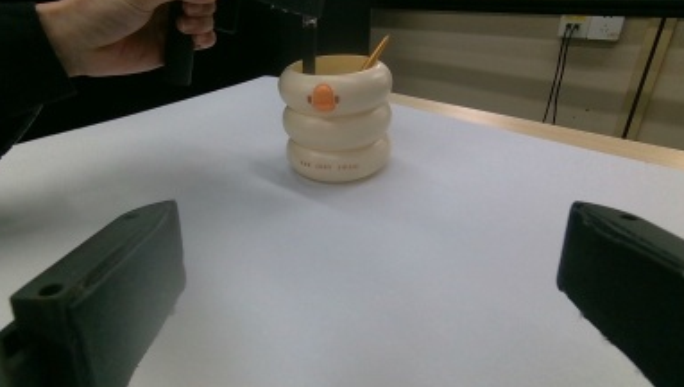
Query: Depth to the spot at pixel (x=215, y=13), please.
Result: 31.5 centimetres
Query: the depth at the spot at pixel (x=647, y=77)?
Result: 121.7 centimetres
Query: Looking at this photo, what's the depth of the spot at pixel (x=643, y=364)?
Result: 7.2 centimetres
